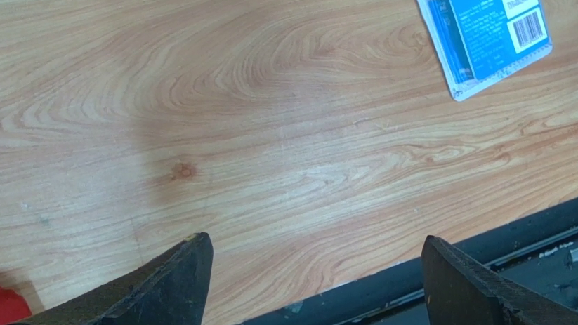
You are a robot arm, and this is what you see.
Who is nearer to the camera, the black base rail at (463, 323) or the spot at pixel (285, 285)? The black base rail at (463, 323), I think.
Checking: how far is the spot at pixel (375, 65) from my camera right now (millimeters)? It's about 335 mm away.
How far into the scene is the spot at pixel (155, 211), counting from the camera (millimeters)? Looks like 303 mm.
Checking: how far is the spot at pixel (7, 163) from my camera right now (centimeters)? 27.9 cm, roughly.
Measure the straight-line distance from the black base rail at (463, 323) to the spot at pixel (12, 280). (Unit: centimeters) That's roughly 28.0 cm.
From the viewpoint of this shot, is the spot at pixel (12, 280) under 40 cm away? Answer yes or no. yes
